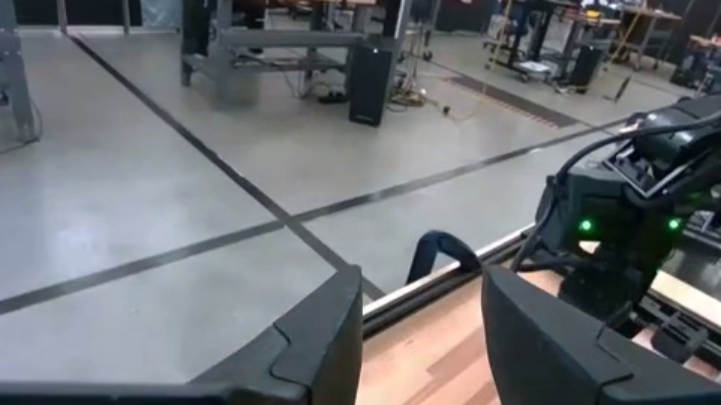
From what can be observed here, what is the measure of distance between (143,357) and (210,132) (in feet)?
6.295

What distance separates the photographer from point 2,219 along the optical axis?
208.7 cm

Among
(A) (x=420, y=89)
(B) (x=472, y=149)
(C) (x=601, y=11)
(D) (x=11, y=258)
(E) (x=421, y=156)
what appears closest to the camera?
(D) (x=11, y=258)

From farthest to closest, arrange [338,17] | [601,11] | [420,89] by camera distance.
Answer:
[601,11], [420,89], [338,17]

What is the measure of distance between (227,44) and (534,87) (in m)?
3.738

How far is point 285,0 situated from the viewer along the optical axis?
341.9 centimetres

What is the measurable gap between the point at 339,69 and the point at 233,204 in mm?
2105

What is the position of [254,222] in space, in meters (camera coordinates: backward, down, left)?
(-2.360, 0.097, 0.508)

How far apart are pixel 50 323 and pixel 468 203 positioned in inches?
84.53

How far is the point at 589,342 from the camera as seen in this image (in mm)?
68

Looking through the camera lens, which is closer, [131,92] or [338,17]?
[131,92]

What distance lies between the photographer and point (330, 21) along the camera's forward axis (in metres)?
3.896

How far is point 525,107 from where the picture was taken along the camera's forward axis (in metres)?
4.990

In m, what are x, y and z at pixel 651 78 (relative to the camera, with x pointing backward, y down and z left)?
(-6.161, -1.625, -3.817)

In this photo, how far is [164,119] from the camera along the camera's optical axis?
3.289 metres

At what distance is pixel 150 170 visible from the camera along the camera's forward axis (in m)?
2.646

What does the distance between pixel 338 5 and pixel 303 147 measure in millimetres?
1189

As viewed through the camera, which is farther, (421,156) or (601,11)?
(601,11)

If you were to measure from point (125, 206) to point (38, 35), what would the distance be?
318.8 cm

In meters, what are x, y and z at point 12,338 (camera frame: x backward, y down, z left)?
(-1.565, 0.427, 1.093)

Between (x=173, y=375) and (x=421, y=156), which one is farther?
(x=421, y=156)

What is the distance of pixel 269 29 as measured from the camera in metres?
3.478

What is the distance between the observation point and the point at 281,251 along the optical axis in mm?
2195
